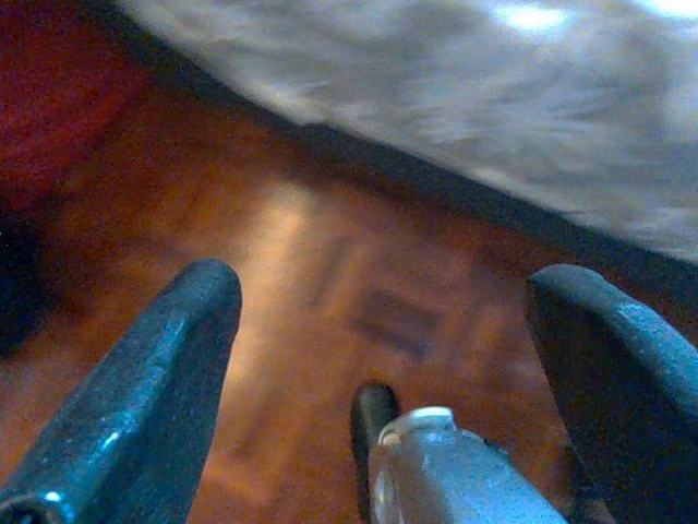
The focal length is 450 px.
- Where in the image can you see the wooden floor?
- (327,284)
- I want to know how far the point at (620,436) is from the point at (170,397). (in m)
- roughly 0.069m
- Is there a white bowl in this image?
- nope
